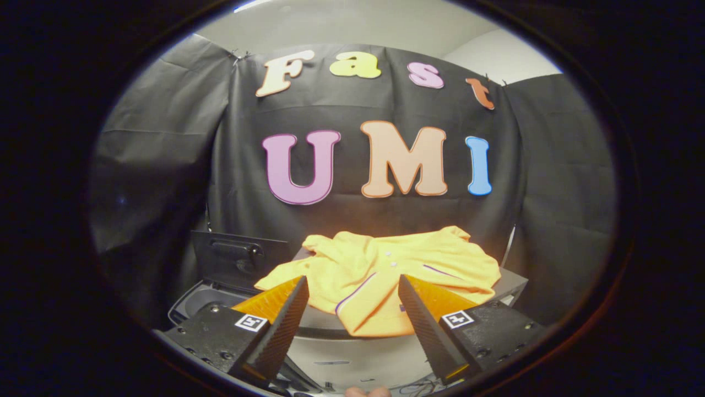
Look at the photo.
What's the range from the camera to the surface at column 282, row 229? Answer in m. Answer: It's roughly 0.649m from the lens.
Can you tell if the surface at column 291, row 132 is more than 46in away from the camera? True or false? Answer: false
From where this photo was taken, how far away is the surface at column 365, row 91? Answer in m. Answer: I'd estimate 0.569m.
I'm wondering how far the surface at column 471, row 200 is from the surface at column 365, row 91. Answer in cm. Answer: The distance is about 65.6cm.
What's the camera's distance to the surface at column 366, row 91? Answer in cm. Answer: The surface at column 366, row 91 sits about 56.9cm away.
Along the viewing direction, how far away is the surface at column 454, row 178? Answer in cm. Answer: I'd estimate 62.2cm.
